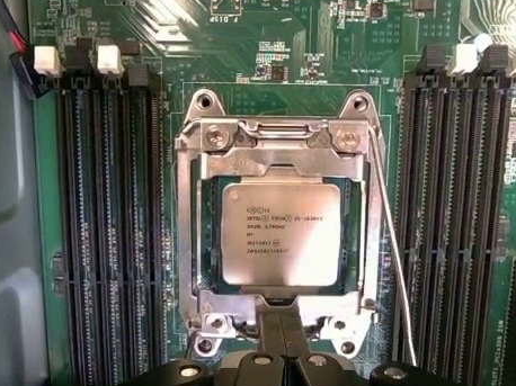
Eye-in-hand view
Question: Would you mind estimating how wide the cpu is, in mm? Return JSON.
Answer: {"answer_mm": 43}

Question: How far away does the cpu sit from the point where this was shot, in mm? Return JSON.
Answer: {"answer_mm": 158}

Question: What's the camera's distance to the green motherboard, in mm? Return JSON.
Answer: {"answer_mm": 156}

